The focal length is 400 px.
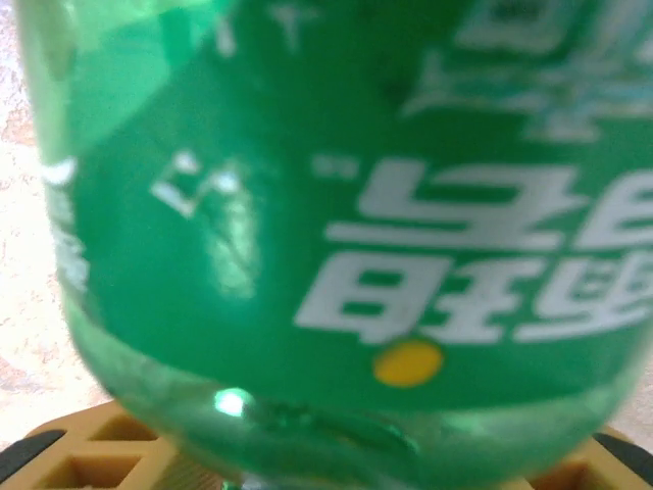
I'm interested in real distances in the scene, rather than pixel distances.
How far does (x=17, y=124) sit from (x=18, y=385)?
68mm

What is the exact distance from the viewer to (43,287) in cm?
9.3

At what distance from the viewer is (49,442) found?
0.200 ft

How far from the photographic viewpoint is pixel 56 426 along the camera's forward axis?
6.6cm

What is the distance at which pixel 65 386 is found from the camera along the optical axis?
0.337 ft

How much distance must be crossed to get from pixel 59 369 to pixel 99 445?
5.2cm

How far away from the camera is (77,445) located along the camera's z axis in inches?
2.38

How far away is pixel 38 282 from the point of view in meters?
0.09

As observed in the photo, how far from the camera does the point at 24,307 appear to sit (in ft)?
0.31

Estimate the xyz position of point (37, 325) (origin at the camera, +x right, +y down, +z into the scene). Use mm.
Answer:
(-70, 20, 97)

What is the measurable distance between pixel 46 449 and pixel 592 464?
0.08 meters

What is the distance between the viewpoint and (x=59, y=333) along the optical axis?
97 millimetres

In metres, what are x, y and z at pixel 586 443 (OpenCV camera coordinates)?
(0.040, 0.031, 0.061)

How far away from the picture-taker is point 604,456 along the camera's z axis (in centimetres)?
5.7

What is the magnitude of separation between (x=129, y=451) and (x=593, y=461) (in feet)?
0.22

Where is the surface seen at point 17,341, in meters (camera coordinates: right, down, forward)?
(-0.076, 0.025, 0.099)
